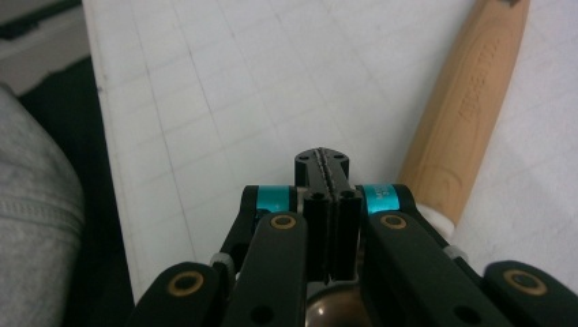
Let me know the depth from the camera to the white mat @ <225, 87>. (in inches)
Roughly 5.5in.
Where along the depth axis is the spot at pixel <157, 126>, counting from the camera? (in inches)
Roughly 5.4in.
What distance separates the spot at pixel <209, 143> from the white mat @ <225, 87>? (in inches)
Roughly 1.1in.
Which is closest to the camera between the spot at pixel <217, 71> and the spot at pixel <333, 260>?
The spot at pixel <333, 260>.
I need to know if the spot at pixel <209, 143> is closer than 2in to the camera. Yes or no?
No.
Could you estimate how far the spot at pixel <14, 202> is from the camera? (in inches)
Roughly 7.1in.
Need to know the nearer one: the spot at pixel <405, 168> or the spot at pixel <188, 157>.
The spot at pixel <405, 168>.
